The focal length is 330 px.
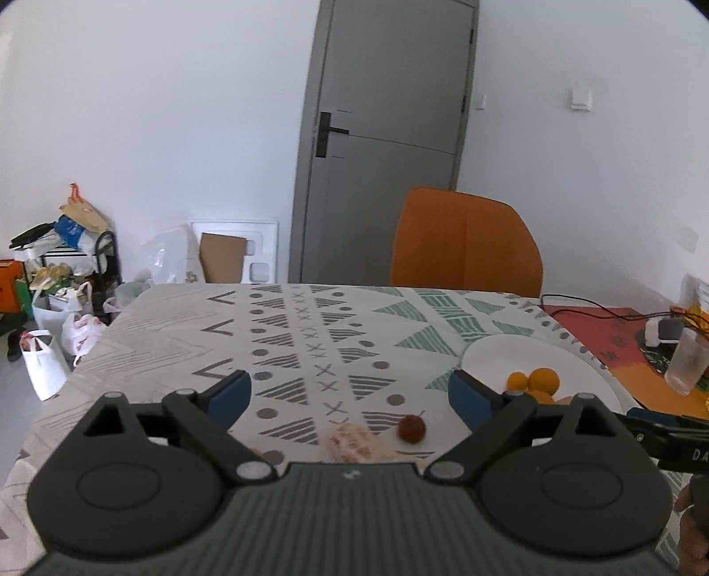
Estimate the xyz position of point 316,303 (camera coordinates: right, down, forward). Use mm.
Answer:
(-54, 10, 483)

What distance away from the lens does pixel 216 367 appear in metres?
0.320

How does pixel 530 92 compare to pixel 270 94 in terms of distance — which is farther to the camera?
pixel 270 94

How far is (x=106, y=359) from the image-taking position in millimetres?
291

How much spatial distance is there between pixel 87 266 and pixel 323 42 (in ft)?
5.409

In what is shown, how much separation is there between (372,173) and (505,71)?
0.904 metres

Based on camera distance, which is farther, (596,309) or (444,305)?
(596,309)

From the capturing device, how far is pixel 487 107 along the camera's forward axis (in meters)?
1.397

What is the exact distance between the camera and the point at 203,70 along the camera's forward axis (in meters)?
1.226

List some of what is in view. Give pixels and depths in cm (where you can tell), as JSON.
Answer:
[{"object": "plastic cup", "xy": [687, 363]}, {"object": "patterned tablecloth", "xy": [284, 337], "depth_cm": 39.2}, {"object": "orange chair", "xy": [465, 244], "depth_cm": 86.1}, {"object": "small dark red fruit", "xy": [411, 429], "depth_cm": 26.6}, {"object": "oranges", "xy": [534, 382], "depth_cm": 31.7}, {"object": "plate", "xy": [496, 355], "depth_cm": 36.4}]

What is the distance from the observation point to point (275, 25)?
1.196 m

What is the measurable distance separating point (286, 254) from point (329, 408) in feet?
4.944

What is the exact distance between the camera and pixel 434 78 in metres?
1.464

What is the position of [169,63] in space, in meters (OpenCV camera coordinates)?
(-0.927, -1.179, 1.156)

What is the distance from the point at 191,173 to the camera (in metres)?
1.449

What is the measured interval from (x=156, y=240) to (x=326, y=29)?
136.3 cm

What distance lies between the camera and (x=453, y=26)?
4.360ft

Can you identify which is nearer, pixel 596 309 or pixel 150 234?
pixel 596 309
